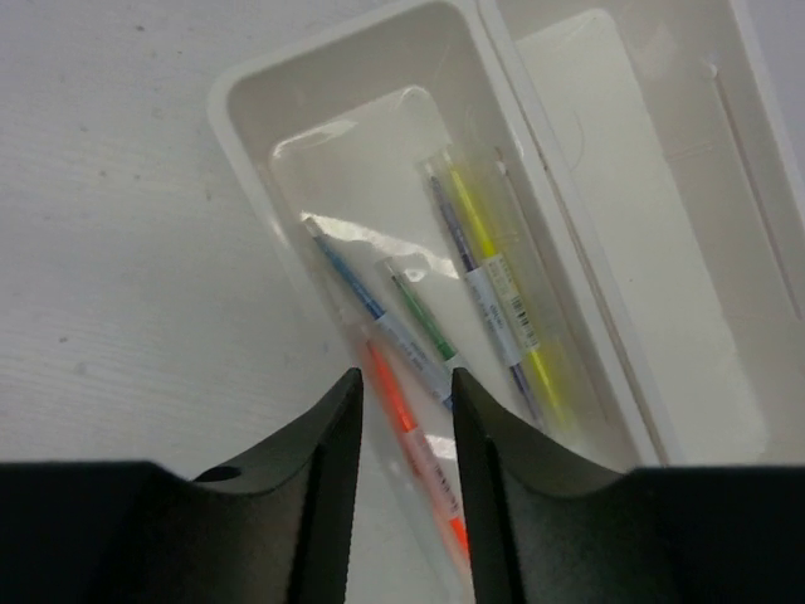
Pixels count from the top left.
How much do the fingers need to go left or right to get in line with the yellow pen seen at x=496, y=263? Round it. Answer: Right by 4 centimetres.
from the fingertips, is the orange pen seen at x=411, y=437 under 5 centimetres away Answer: No.
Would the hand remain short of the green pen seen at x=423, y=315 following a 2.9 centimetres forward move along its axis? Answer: Yes.
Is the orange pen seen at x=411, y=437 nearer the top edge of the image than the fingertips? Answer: No.
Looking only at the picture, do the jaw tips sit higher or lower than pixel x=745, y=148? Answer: Lower.
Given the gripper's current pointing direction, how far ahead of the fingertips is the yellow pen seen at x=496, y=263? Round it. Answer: 8 centimetres.
